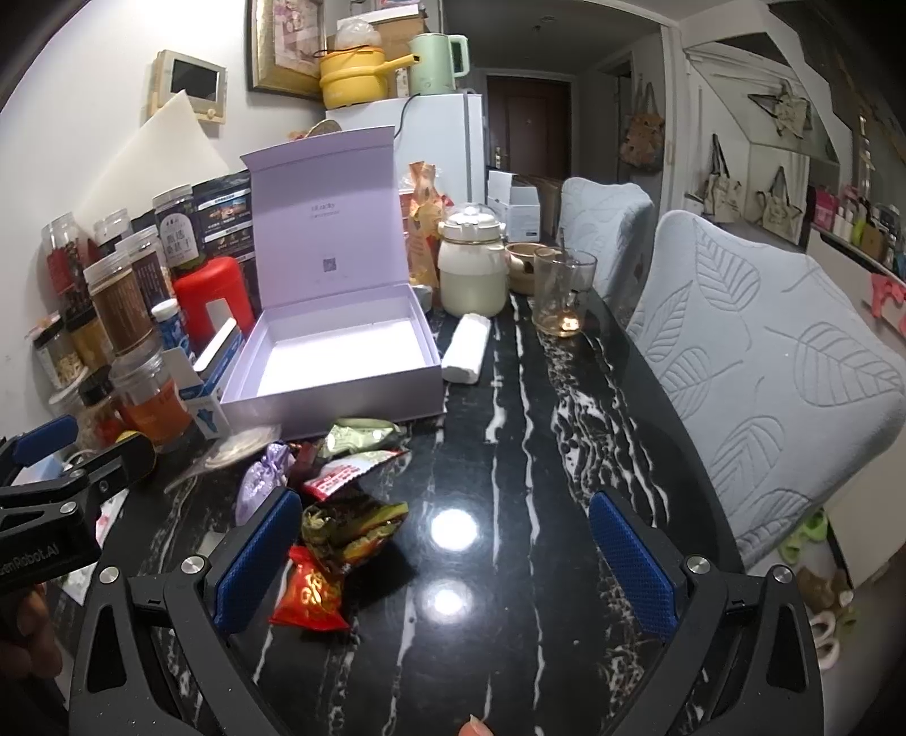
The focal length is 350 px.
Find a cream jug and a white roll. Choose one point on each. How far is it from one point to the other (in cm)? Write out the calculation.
Cream jug: at (473, 269), depth: about 44.0 cm
White roll: at (467, 349), depth: about 40.3 cm
Gap across the image: about 11.0 cm
Depth gap = 44.0 - 40.3 = 3.7 cm
Straight-line distance = sqrt(gap across the image^2 + depth gap^2) = sqrt(11.0^2 + 3.7^2) = 11.6 cm
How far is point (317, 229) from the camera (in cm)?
43.6
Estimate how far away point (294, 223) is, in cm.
42.7
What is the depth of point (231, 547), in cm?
7.2
